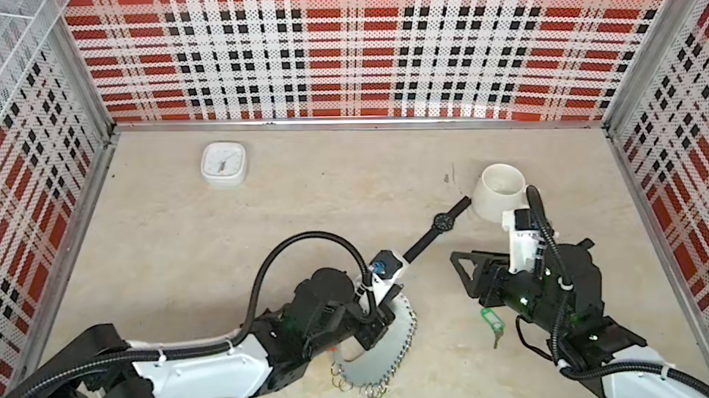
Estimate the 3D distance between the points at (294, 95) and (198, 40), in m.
0.250
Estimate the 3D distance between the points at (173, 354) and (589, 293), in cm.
47.7
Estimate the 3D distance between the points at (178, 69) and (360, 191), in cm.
48.4
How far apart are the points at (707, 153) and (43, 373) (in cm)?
107.5
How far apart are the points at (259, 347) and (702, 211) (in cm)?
85.5
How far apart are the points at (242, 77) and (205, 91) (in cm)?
9.7
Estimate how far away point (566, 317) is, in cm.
64.7
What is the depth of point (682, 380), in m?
0.539
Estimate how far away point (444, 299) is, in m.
0.963
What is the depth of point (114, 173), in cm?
116.6
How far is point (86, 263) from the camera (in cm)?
103.0
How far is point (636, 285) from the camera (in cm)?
97.7
